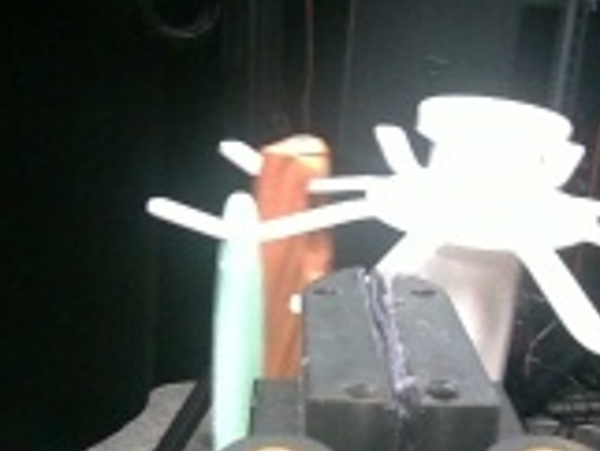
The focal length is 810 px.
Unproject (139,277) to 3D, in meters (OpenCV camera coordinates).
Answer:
(-0.321, 0.107, 1.623)

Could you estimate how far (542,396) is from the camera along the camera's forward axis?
198.4 centimetres

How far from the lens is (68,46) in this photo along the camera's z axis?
4.500ft

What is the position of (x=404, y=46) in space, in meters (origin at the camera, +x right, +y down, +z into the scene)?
(0.200, -0.340, 1.582)

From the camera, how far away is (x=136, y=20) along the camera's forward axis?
1.46m

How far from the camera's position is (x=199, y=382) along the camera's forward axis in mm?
1764

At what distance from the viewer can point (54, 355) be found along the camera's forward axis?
1.51 meters

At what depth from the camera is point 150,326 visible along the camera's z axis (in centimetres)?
168.0

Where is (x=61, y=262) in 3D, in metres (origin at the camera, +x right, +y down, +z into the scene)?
(-0.434, 0.070, 1.474)

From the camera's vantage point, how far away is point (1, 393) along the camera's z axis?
144.3cm

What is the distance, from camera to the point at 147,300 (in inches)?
65.10

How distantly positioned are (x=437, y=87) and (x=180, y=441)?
2.732 ft

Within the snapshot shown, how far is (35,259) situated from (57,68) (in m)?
0.33

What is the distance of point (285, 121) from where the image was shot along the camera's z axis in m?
1.57

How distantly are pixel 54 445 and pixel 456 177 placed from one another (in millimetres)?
1577

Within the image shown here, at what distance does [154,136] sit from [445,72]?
1.830 ft

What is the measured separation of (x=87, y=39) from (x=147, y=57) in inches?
5.27
